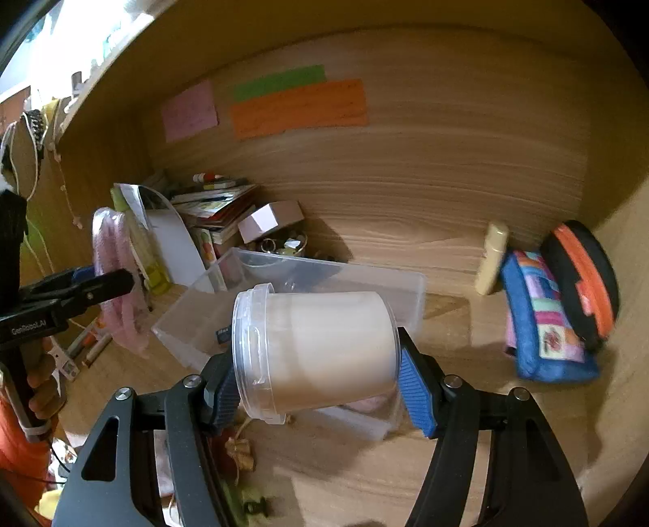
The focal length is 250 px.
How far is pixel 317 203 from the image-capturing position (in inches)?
14.64

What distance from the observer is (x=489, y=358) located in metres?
0.224

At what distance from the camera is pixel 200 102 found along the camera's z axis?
0.318 meters

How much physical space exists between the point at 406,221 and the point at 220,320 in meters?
0.293

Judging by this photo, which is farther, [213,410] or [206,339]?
[206,339]

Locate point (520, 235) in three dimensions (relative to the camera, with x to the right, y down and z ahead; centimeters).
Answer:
(28.3, -4.9, 26.8)

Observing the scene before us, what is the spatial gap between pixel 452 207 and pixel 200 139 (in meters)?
0.421

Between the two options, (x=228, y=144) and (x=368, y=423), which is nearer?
(x=368, y=423)

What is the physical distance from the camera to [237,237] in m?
0.370

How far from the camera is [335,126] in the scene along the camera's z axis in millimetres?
289

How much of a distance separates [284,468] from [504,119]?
0.437 metres

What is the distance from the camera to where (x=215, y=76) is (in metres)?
0.282

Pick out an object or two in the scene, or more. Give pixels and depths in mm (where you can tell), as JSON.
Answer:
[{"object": "open clear plastic box", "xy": [409, 292]}, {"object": "cream-white filling", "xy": [321, 349], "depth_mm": 95}, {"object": "cream tube", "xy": [492, 258], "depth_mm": 259}]

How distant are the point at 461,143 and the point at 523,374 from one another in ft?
0.868

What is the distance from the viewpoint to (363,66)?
0.738 feet

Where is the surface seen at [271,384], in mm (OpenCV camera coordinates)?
(-18, 43, 87)

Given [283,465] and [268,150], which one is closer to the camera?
[283,465]

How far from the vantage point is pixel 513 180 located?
0.770ft
